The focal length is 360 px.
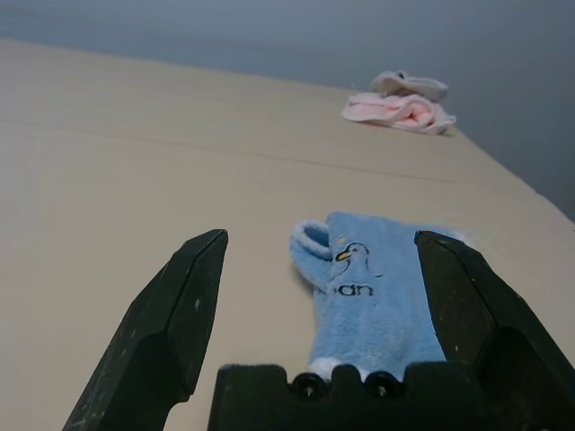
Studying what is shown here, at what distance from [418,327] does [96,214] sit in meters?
0.257

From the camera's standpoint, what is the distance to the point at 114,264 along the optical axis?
0.790 ft

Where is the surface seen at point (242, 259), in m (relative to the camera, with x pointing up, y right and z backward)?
(-0.034, -0.031, -0.265)

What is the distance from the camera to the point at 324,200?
0.369 meters

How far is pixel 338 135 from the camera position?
1.931 feet

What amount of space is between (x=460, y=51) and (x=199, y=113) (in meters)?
0.733

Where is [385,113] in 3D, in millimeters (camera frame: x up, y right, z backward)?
(194, 195, -673)

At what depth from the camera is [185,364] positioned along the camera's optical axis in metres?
0.084

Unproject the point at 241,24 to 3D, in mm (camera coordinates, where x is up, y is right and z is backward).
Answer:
(467, -104, -861)

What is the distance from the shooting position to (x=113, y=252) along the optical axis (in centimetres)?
25.1

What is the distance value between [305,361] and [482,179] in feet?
1.384

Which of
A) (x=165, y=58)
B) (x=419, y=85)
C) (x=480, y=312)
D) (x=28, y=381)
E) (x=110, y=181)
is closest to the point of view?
(x=480, y=312)

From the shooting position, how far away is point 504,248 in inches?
12.95

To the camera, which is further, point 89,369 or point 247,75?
point 247,75

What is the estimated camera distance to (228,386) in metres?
0.061

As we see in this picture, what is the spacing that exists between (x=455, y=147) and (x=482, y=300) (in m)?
0.612

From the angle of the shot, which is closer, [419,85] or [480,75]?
[419,85]

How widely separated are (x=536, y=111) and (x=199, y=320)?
126.1cm

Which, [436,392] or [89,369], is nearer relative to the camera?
[436,392]

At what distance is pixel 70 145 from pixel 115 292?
0.915ft

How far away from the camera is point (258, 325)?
211mm

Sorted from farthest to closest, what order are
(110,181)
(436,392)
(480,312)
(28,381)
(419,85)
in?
(419,85)
(110,181)
(28,381)
(480,312)
(436,392)

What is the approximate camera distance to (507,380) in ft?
0.249
